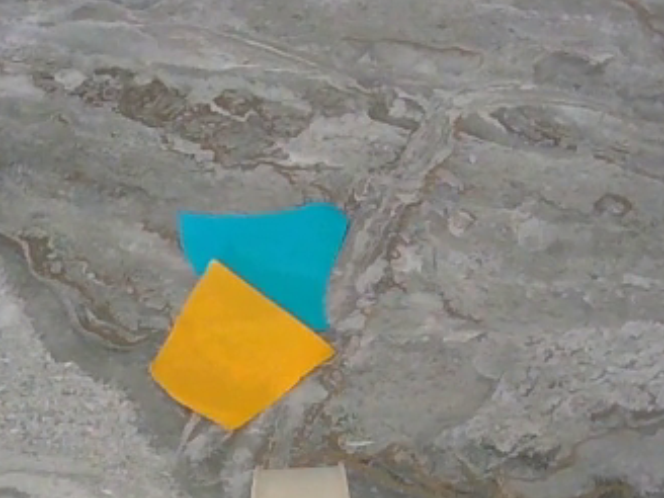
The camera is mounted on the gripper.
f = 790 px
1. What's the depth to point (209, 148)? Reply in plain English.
Looks like 36.8 cm.
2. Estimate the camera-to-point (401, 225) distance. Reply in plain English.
About 33.5 cm.
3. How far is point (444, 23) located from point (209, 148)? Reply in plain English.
roughly 13.1 cm
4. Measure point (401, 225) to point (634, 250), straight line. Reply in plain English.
9.3 cm
